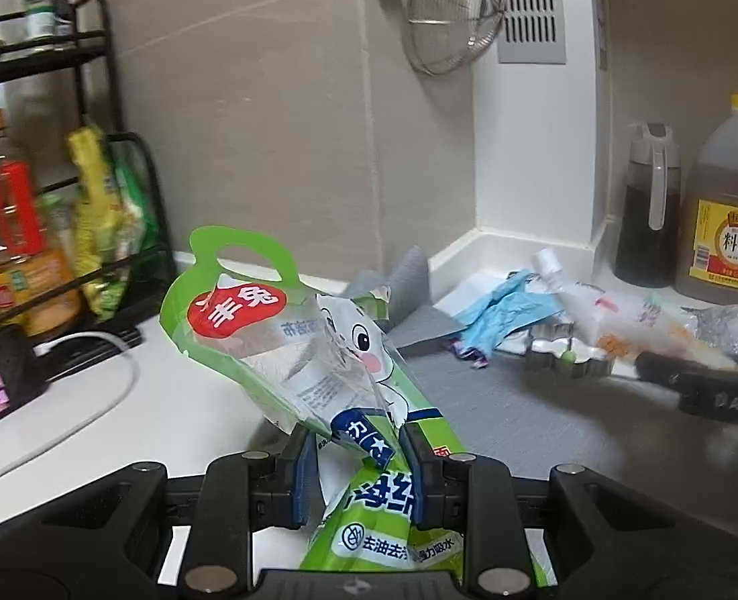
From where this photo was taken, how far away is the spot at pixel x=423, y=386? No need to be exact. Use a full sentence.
The distance from the camera to the spot at pixel x=423, y=386 is 15 in.
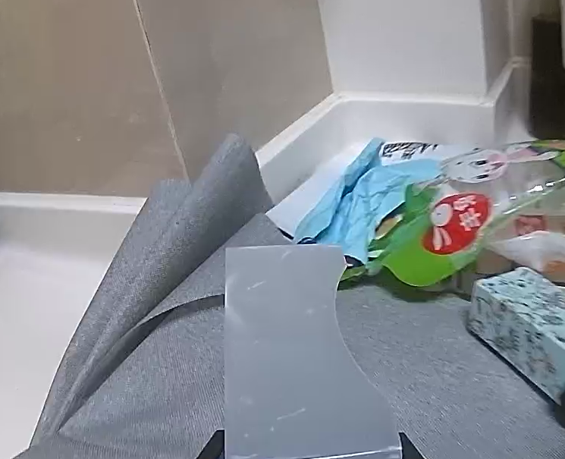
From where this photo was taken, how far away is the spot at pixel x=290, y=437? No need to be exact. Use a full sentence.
The distance from the camera to the spot at pixel x=290, y=437 is 5 in.
